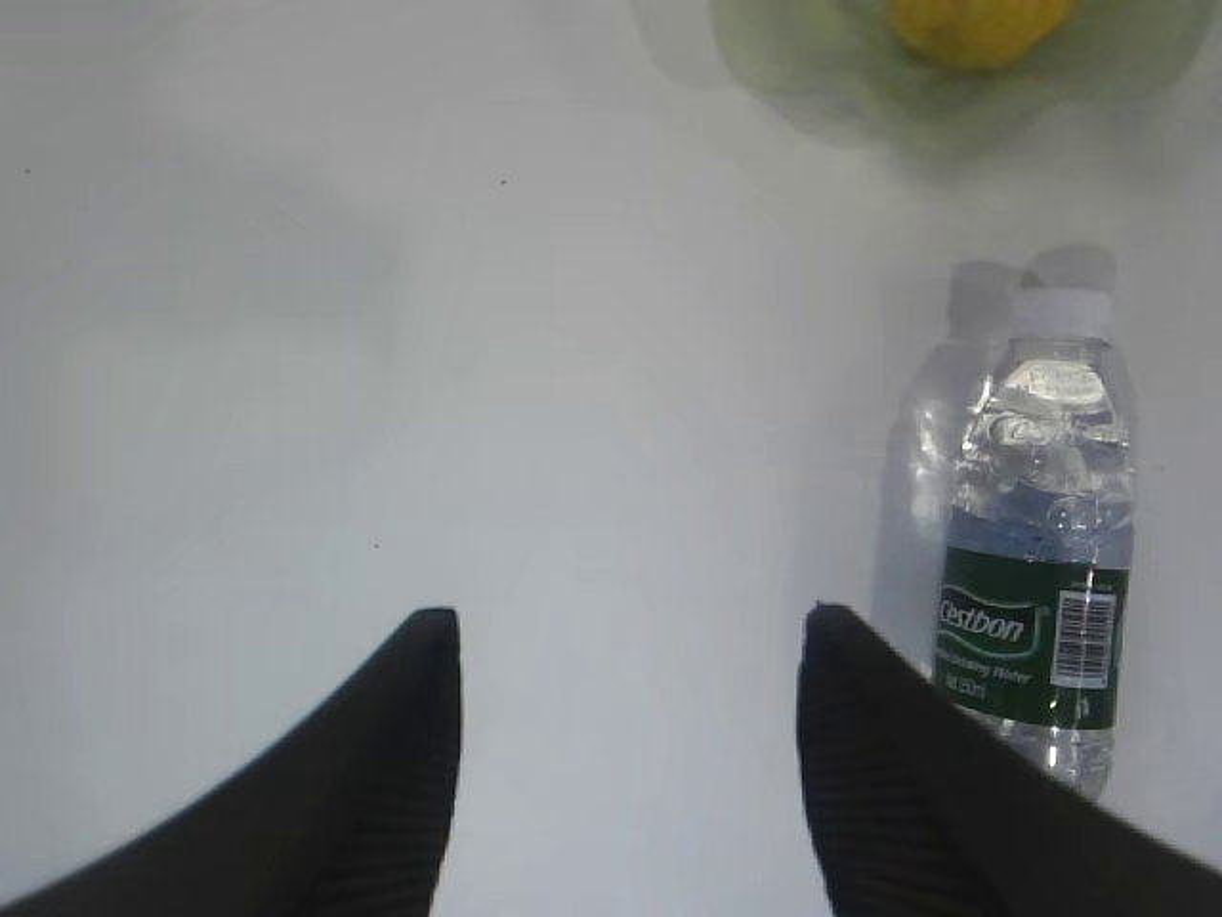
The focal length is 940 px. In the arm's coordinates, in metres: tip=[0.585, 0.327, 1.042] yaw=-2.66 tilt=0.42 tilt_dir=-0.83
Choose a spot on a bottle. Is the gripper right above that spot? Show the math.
Bottle: pixel (1032, 554)
Spot straight below the gripper: (694, 530)
Offset right in the picture ≈ 0.113 m
Offset up in the picture ≈ -0.002 m
Picture right, in the arm's axes = (cos(yaw), sin(yaw)) = (cos(-2.66), sin(-2.66)) = (-0.886, -0.463)
Picture up, in the arm's axes = (-sin(yaw), cos(yaw)) = (0.463, -0.886)
Move = offset right · picture right + offset up · picture up = 0.113 · (-0.886, -0.463) + (-0.002) · (0.463, -0.886) = (-0.101, -0.051) m
New position = tip + move = (0.585, 0.327) + (-0.101, -0.051) = (0.484, 0.276) m
Length of the move = √((-0.101)² + (-0.051)²) = 0.113 m
Lined up (within 0.02 m)? 0.113 ≥ 0.02, so no
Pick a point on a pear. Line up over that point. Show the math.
Pear: pixel (978, 29)
Spot straight below the gripper: (694, 530)
Offset right in the picture ≈ 0.098 m
Offset up in the picture ≈ 0.179 m
Picture right, in the arm's axes = (cos(yaw), sin(yaw)) = (cos(-2.66), sin(-2.66)) = (-0.886, -0.463)
Picture up, in the arm's axes = (-sin(yaw), cos(yaw)) = (0.463, -0.886)
Move = offset right · picture right + offset up · picture up = 0.098 · (-0.886, -0.463) + 0.179 · (0.463, -0.886) = (-0.004, -0.204) m
New position = tip + move = (0.585, 0.327) + (-0.004, -0.204) = (0.581, 0.123) m
Length of the move = √((-0.004)² + (-0.204)²) = 0.204 m
Lined up before the move (within 0.02 m)? 0.204 ≥ 0.02, so no
